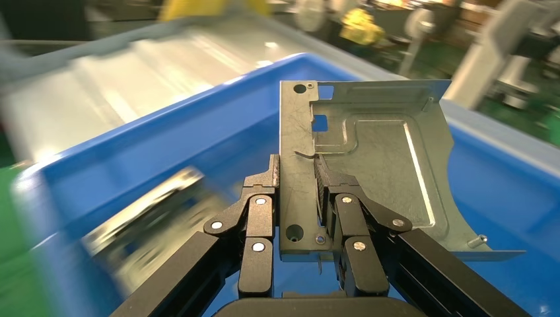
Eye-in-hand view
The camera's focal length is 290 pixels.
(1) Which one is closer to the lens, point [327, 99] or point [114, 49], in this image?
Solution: Point [327, 99]
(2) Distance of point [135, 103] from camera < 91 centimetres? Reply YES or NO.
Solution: YES
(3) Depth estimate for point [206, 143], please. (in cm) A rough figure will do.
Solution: 34 centimetres
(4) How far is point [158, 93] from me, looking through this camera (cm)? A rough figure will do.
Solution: 47 centimetres
